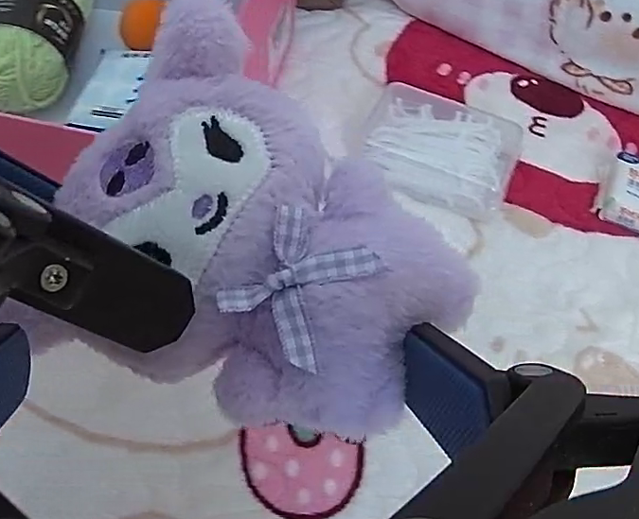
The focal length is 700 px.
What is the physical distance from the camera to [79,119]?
416 mm

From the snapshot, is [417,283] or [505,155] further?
[505,155]

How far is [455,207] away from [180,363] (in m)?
0.285

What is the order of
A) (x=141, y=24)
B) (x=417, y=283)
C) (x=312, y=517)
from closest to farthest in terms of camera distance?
(x=417, y=283), (x=312, y=517), (x=141, y=24)

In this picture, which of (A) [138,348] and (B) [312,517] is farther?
(B) [312,517]

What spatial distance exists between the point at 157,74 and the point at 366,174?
59 millimetres

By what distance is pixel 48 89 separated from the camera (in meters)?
0.416

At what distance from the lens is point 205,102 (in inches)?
6.43

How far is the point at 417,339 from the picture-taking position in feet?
0.457

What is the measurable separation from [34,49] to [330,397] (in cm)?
34.4

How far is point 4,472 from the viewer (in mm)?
312

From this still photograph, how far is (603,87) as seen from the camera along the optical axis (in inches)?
17.74

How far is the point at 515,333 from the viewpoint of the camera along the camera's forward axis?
36.6 centimetres

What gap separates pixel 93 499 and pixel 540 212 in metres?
0.292

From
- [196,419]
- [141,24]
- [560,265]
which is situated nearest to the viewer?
[196,419]

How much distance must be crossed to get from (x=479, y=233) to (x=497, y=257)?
0.058 ft

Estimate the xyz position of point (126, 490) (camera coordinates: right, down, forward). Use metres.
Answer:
(-0.088, 0.112, 0.315)

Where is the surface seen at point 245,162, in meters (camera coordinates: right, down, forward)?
(-0.017, -0.022, 0.158)

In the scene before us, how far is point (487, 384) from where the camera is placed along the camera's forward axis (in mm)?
111

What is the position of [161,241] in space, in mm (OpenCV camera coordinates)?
(-34, -4, 152)

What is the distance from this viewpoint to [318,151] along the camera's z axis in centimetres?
16.8

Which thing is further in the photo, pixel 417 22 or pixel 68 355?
pixel 417 22

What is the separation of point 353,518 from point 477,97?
28.2cm
